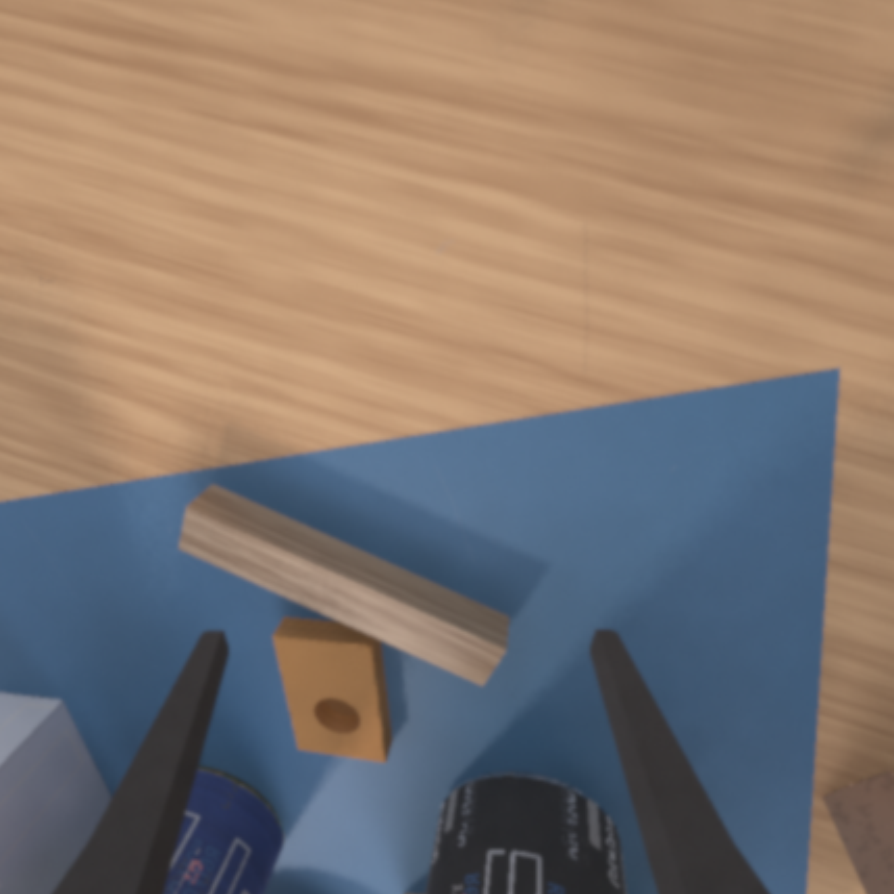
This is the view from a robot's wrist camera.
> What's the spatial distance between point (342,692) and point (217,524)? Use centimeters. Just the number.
8
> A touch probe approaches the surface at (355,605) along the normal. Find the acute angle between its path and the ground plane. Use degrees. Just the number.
90
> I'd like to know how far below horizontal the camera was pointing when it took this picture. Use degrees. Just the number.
66
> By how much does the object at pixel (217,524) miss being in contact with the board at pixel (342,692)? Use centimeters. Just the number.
1
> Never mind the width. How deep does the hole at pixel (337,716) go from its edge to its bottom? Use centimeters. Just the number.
1
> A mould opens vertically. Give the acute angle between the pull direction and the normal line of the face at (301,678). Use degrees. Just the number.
0
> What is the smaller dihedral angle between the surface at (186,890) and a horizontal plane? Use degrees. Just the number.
90
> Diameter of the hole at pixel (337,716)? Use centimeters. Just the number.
2
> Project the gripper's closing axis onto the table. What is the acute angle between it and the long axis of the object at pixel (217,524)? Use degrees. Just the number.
21
